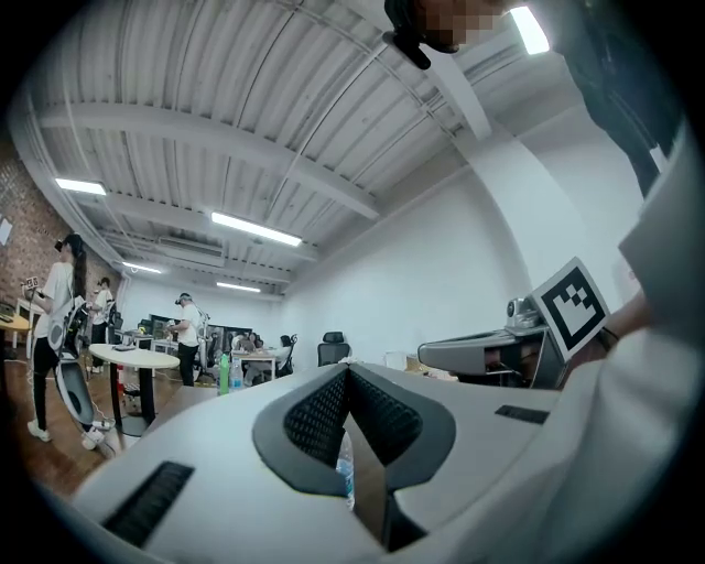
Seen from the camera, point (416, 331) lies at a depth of 1.74 metres.
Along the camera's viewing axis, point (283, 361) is 3.17 metres out.
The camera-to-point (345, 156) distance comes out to 1.74 metres.
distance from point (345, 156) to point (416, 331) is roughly 2.23 metres
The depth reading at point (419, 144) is 1.57 metres.
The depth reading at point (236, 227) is 1.84 metres.
